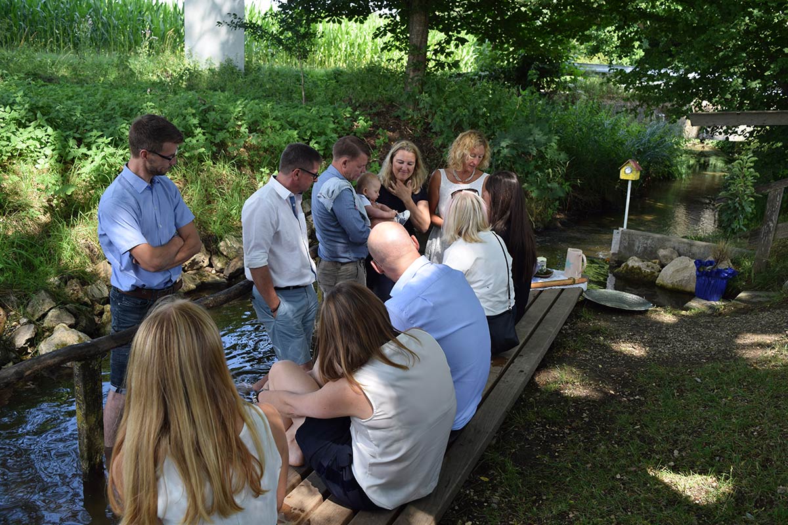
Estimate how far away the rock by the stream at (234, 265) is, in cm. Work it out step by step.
Edge pixels: (223, 274), (243, 261)
Real size ≈ 29.6 cm
Size in pixels = √((243 - 223)² + (274 - 261)²) = 24 px
Focal length ≈ 640 px
Distance = focal length · real size / size in pixels = 640 · 29.6 / 24 = 789.3 cm
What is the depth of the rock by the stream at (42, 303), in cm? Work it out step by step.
Edge pixels: (26, 315), (51, 295)
Real size ≈ 30.2 cm
Size in pixels = √((51 - 26)² + (315 - 295)²) = 32 px
Distance = focal length · real size / size in pixels = 640 · 30.2 / 32 = 604.0 cm
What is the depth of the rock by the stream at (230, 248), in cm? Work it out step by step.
Edge pixels: (218, 247), (242, 247)
Real size ≈ 30.2 cm
Size in pixels = 242 - 218 = 24 px
Distance = focal length · real size / size in pixels = 640 · 30.2 / 24 = 805.3 cm
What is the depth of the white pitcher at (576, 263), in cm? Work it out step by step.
Edge pixels: (575, 248), (575, 278)
Real size ≈ 30.2 cm
Size in pixels = 278 - 248 = 30 px
Distance = focal length · real size / size in pixels = 640 · 30.2 / 30 = 644.3 cm
